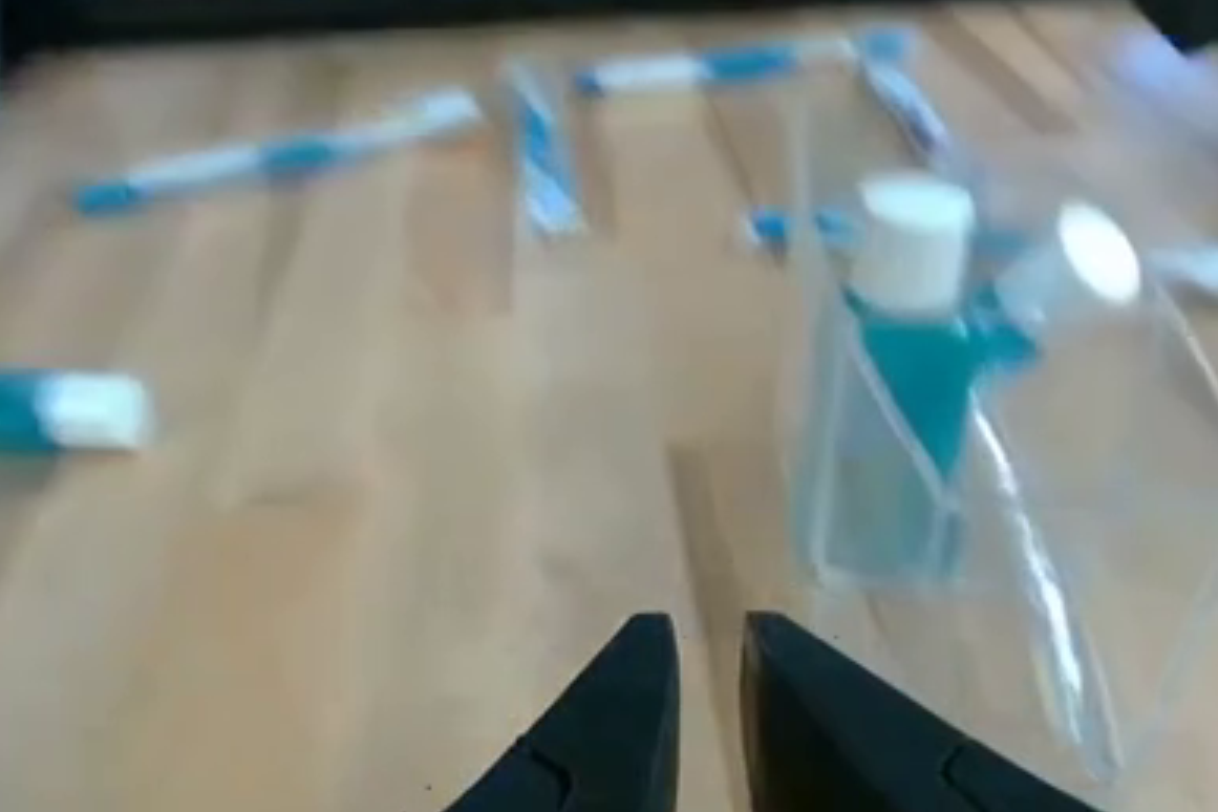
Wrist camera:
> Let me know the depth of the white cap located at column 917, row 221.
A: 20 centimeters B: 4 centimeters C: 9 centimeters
A
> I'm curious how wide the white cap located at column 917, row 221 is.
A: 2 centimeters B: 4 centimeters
A
